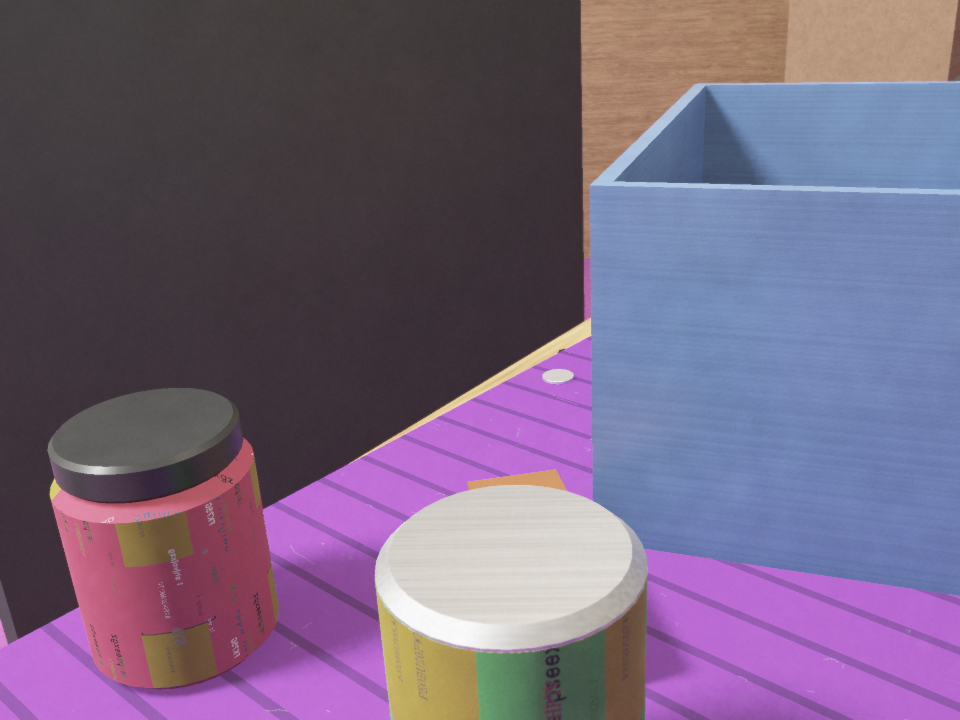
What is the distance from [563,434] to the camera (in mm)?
557

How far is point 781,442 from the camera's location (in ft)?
1.326

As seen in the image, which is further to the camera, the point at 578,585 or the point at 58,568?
the point at 58,568

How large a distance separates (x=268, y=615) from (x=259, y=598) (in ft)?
0.041

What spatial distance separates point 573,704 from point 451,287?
2.569ft

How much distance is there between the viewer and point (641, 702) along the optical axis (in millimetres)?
264

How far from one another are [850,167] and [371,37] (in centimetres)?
42.8

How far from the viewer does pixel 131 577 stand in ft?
1.147

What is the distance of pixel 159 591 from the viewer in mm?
353

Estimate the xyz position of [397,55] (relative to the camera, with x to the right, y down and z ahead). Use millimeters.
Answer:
(-75, -276, 872)

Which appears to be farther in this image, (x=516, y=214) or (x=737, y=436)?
(x=516, y=214)

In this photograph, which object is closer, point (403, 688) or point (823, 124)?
point (403, 688)

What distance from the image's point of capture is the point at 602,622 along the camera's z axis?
236 millimetres

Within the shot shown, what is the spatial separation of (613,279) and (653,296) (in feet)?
0.059

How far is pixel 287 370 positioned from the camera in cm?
83.8

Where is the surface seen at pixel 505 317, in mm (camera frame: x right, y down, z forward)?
(29, -48, 1096)

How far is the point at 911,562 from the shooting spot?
1.330 ft
